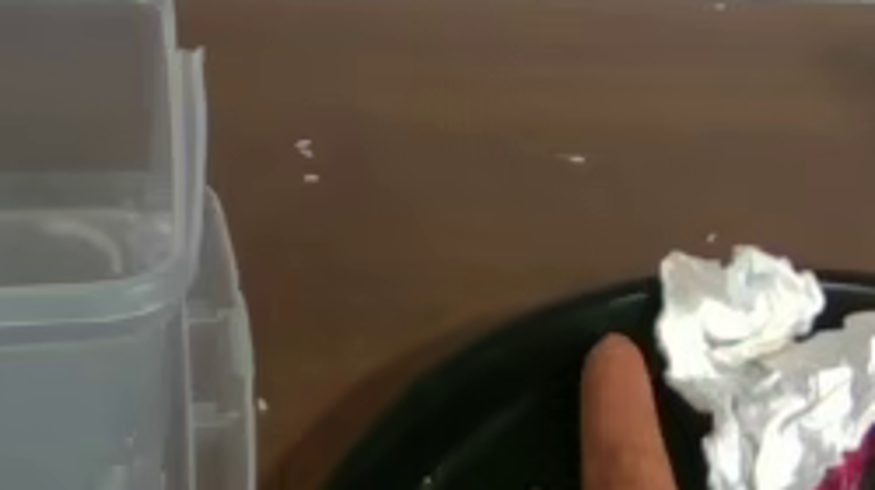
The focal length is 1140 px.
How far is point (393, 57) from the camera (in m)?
0.561
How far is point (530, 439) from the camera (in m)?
0.335
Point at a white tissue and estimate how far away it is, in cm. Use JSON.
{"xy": [796, 397], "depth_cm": 32.3}
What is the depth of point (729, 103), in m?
0.540
